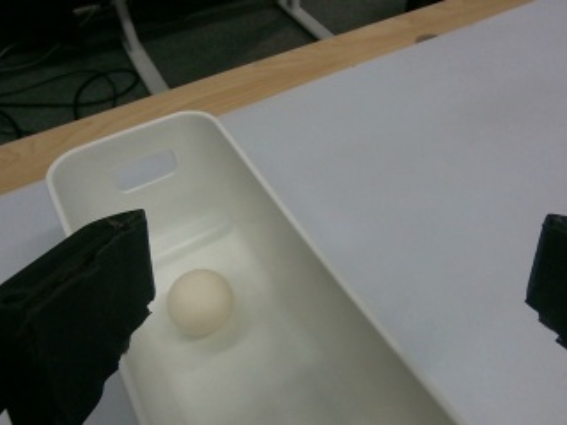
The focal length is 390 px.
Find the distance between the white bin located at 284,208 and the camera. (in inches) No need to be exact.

About 8 in from the camera.

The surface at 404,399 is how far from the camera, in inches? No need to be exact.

It's about 6 in away.

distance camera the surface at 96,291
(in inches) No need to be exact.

I'd say 3 in.

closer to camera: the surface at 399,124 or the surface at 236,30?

Looks like the surface at 399,124.

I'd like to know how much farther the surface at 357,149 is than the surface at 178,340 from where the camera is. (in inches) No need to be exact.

4 in.

